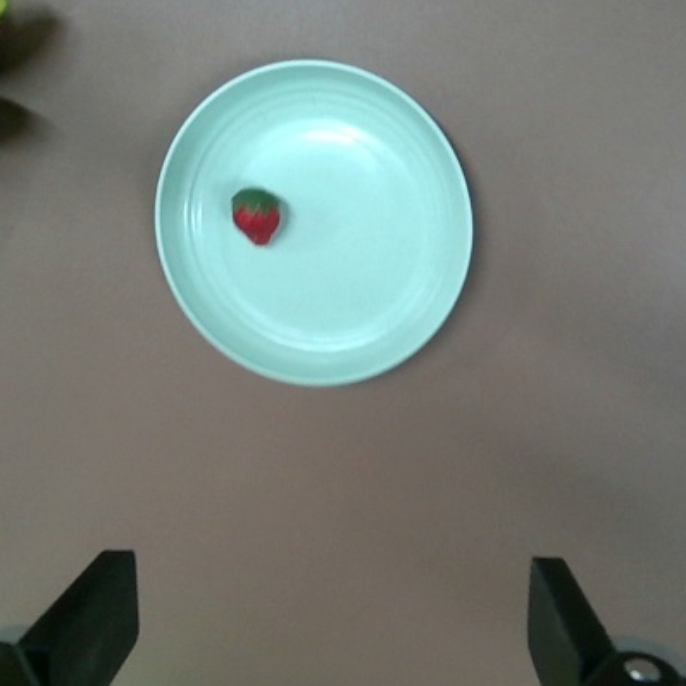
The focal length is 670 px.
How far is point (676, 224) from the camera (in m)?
0.409
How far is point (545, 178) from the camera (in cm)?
41.0
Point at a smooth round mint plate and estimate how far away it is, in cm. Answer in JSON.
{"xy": [330, 304], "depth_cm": 44.3}
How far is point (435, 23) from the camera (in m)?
0.391
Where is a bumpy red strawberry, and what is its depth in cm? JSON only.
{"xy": [257, 212], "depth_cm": 40.6}
